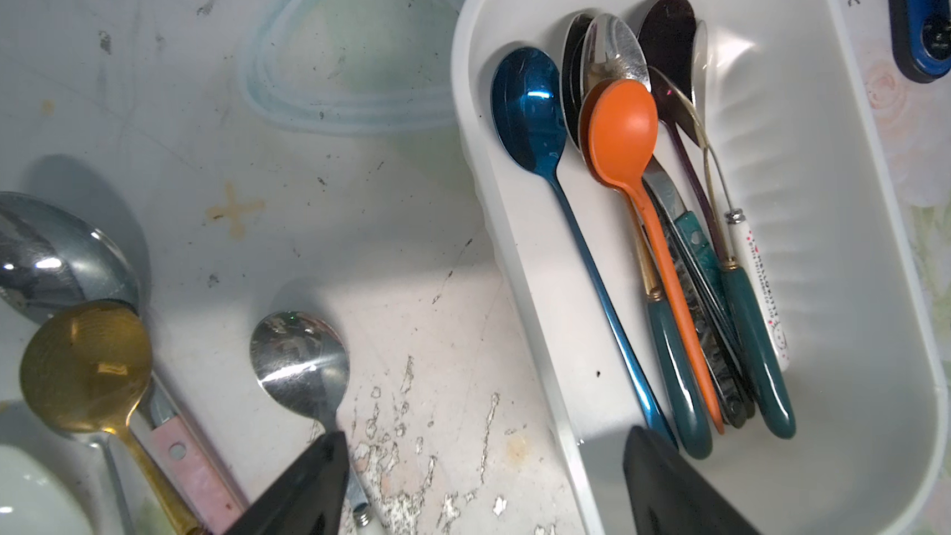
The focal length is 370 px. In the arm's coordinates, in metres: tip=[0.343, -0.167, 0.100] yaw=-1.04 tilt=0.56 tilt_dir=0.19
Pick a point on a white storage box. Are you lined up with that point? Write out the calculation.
White storage box: pixel (847, 478)
Where the gripper would land: (450, 342)
Error right in the picture: about 0.174 m
Error up in the picture: about -0.052 m
Picture right, in the arm's axes = (cos(yaw), sin(yaw)) = (cos(-1.04), sin(-1.04)) = (0.506, -0.862)
Picture up, in the arm's axes = (-sin(yaw), cos(yaw)) = (0.862, 0.506)
Move = error right * picture right + error up * picture up = 0.174 * (0.506, -0.862) + (-0.052) * (0.862, 0.506) = (0.043, -0.176) m
Goal = tip + move = (0.343, -0.167) + (0.043, -0.176) = (0.386, -0.343) m
Length of the move = sqrt(0.043^2 + (-0.176)^2) = 0.181 m
Lined up (within 0.02 m)? 0.181 >= 0.02, so no
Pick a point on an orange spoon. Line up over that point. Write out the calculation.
Orange spoon: pixel (617, 141)
Where the gripper would land: (450, 342)
Error right in the picture: about 0.074 m
Error up in the picture: about 0.090 m
Picture right, in the arm's axes = (cos(yaw), sin(yaw)) = (cos(-1.04), sin(-1.04)) = (0.506, -0.862)
Picture up, in the arm's axes = (-sin(yaw), cos(yaw)) = (0.862, 0.506)
Move = error right * picture right + error up * picture up = 0.074 * (0.506, -0.862) + 0.090 * (0.862, 0.506) = (0.115, -0.018) m
Goal = tip + move = (0.343, -0.167) + (0.115, -0.018) = (0.458, -0.185) m
Length of the move = sqrt(0.115^2 + (-0.018)^2) = 0.116 m
Lined up before the move (within 0.02 m)? 0.116 >= 0.02, so no
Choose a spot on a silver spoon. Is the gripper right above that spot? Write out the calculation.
Silver spoon: pixel (300, 360)
Where the gripper would land: (450, 342)
Error right in the picture: about -0.063 m
Error up in the picture: about 0.001 m
Picture right, in the arm's axes = (cos(yaw), sin(yaw)) = (cos(-1.04), sin(-1.04)) = (0.506, -0.862)
Picture up, in the arm's axes = (-sin(yaw), cos(yaw)) = (0.862, 0.506)
Move = error right * picture right + error up * picture up = -0.063 * (0.506, -0.862) + 0.001 * (0.862, 0.506) = (-0.031, 0.055) m
Goal = tip + move = (0.343, -0.167) + (-0.031, 0.055) = (0.312, -0.112) m
Length of the move = sqrt((-0.031)^2 + 0.055^2) = 0.063 m
Lined up (within 0.02 m)? 0.063 >= 0.02, so no
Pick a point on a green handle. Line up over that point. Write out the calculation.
Green handle: pixel (761, 365)
Where the gripper would land: (450, 342)
Error right in the picture: about 0.149 m
Error up in the picture: about -0.010 m
Picture right, in the arm's axes = (cos(yaw), sin(yaw)) = (cos(-1.04), sin(-1.04)) = (0.506, -0.862)
Picture up, in the arm's axes = (-sin(yaw), cos(yaw)) = (0.862, 0.506)
Move = error right * picture right + error up * picture up = 0.149 * (0.506, -0.862) + (-0.010) * (0.862, 0.506) = (0.067, -0.133) m
Goal = tip + move = (0.343, -0.167) + (0.067, -0.133) = (0.410, -0.300) m
Length of the move = sqrt(0.067^2 + (-0.133)^2) = 0.149 m
Lined up before the move (within 0.02 m)? 0.149 >= 0.02, so no
